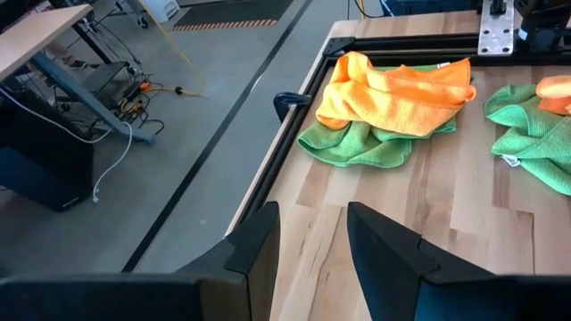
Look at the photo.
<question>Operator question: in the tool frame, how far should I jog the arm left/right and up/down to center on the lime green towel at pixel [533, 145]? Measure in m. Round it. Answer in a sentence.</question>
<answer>The in-plane displacement from the gripper axis to the lime green towel at pixel [533, 145] amounts to 0.30 m to the right and 0.05 m down.</answer>
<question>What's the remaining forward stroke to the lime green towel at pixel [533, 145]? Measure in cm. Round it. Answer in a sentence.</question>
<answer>The axial distance from the jaws to the lime green towel at pixel [533, 145] is 25 cm.</answer>
